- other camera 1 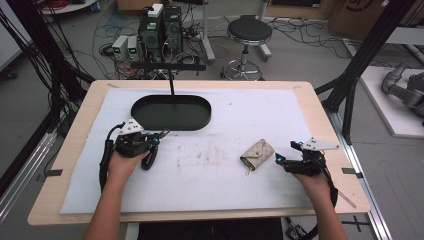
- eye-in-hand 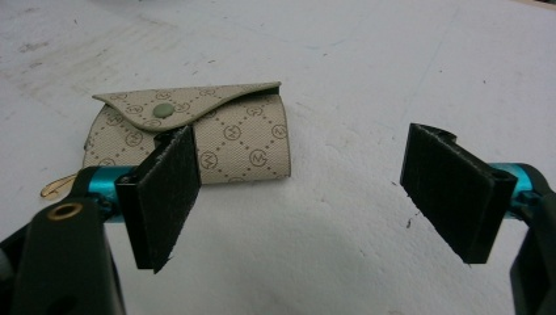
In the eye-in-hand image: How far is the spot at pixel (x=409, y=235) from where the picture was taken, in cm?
13.7 centimeters

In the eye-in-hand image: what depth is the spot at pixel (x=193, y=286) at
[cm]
12.2 centimeters

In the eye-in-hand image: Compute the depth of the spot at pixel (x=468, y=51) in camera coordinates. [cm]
24.1 centimeters

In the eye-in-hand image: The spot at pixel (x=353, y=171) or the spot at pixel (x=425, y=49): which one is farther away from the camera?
The spot at pixel (x=425, y=49)

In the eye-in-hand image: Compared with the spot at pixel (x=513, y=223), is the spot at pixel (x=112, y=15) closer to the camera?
No

